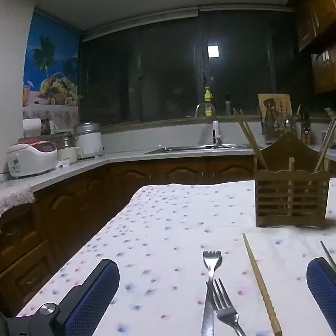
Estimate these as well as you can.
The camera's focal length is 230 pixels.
viewer distance to the surface at (68, 57): 7 feet
the surface at (88, 100) depth: 8 feet
depth to the surface at (156, 27): 7 feet
distance between the surface at (156, 27) and the cloth at (154, 237): 8 feet
nearer item, the cloth at (154, 237) vs the surface at (97, 103): the cloth at (154, 237)
